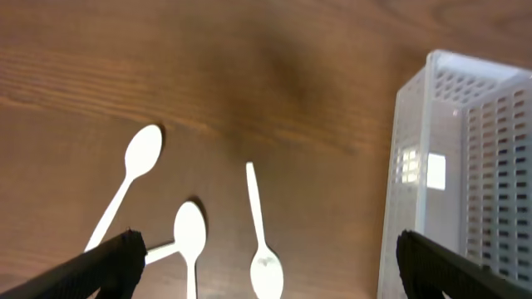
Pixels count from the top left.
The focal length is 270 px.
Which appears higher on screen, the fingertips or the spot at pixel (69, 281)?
the fingertips
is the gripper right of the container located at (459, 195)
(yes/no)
no
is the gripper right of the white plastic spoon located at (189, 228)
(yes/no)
yes
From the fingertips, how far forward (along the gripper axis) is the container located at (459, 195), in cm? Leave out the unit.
22.3
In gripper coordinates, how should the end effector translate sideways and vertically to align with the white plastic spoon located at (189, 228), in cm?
left 9.2; down 14.9
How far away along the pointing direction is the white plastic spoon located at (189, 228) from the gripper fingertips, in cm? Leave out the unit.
17.1
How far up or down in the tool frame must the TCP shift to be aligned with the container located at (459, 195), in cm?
down 13.8
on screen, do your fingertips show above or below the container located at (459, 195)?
below
